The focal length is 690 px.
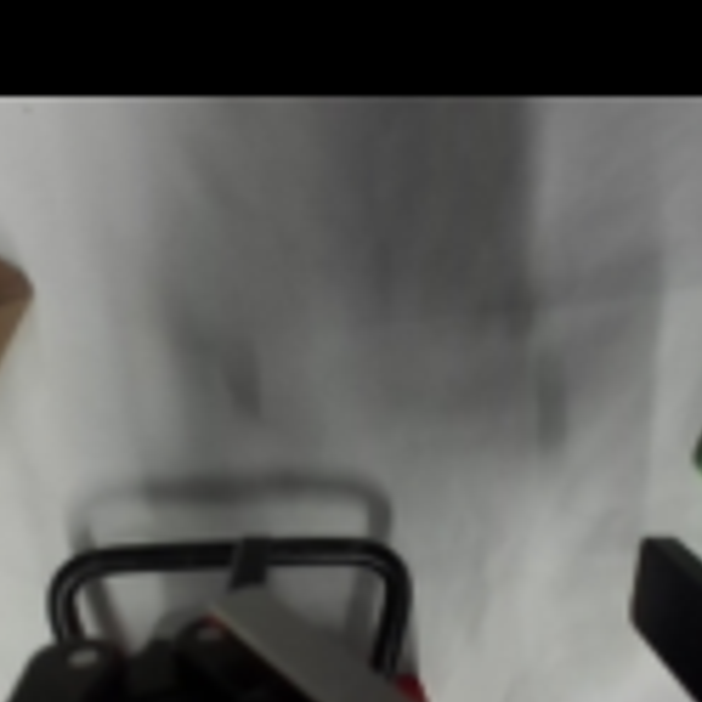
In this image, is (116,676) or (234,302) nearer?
(116,676)

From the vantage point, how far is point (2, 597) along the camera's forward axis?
8.60 inches

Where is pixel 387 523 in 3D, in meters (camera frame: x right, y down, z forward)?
(0.012, 0.058, 0.226)

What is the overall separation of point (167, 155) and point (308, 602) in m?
0.150

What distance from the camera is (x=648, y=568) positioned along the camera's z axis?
0.138 metres

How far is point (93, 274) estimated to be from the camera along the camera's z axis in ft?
0.681

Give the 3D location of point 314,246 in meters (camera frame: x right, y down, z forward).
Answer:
(-0.011, -0.031, 0.212)

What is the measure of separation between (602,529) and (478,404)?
0.064 m

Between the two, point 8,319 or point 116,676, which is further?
point 8,319

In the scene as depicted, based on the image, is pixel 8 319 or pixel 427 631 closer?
pixel 8 319

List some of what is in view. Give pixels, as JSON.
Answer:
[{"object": "dark wire handle", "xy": [161, 557]}]

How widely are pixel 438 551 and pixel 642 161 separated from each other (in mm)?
136

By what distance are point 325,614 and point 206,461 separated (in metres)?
0.069

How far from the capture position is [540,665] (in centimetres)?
23.9

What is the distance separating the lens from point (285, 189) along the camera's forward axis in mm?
209

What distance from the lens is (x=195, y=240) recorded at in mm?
209

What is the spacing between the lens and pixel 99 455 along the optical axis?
21.5 centimetres

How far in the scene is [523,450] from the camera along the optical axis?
0.226 m
